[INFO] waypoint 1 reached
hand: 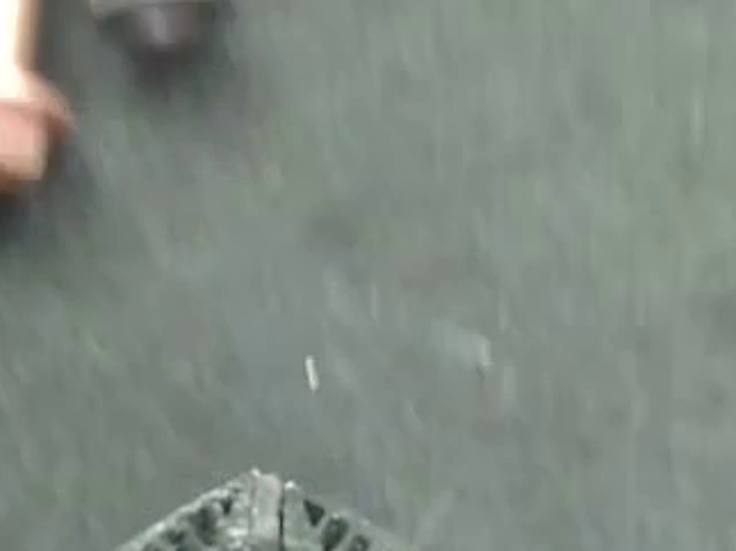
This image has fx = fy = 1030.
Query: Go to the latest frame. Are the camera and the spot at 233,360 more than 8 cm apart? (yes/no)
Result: Yes.
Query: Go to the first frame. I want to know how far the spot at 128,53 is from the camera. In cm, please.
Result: About 14.1 cm.
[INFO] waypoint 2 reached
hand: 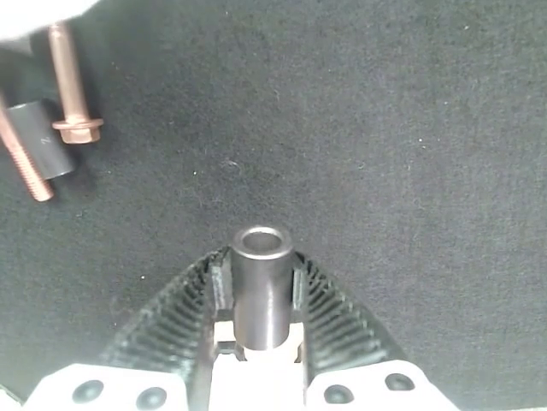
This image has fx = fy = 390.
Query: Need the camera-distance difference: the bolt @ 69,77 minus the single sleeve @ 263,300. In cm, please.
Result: About 5.6 cm.
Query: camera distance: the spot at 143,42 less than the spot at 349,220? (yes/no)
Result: Yes.
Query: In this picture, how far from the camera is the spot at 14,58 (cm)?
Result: About 17.9 cm.
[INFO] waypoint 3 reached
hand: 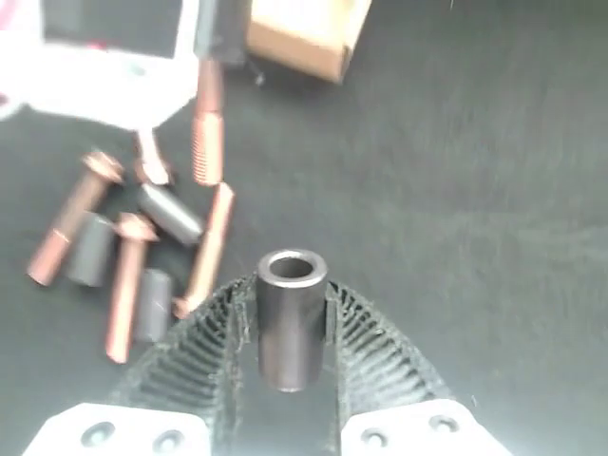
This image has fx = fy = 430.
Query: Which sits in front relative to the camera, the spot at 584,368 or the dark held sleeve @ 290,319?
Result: The dark held sleeve @ 290,319.
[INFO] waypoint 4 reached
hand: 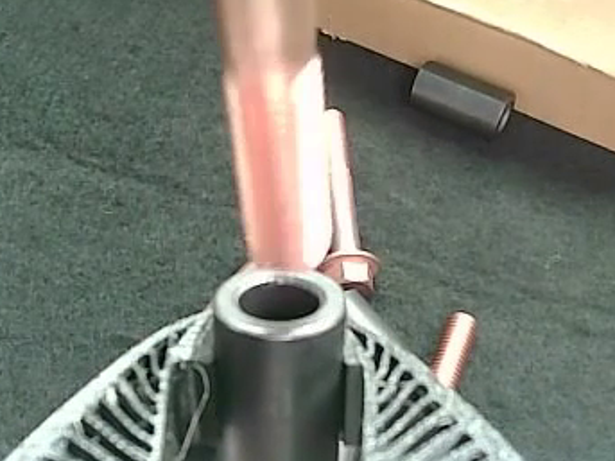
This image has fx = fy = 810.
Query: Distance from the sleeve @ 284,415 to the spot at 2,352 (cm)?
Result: About 19.0 cm.
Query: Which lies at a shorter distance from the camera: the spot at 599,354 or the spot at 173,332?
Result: The spot at 173,332.
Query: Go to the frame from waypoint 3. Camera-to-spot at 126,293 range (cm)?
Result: About 24.1 cm.
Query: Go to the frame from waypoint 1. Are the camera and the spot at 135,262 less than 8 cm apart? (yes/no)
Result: No.
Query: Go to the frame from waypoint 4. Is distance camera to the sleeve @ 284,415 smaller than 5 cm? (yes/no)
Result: No.
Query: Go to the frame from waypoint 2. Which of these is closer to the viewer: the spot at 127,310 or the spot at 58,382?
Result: The spot at 58,382.
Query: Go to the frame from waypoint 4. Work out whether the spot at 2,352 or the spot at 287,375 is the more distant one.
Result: The spot at 2,352.
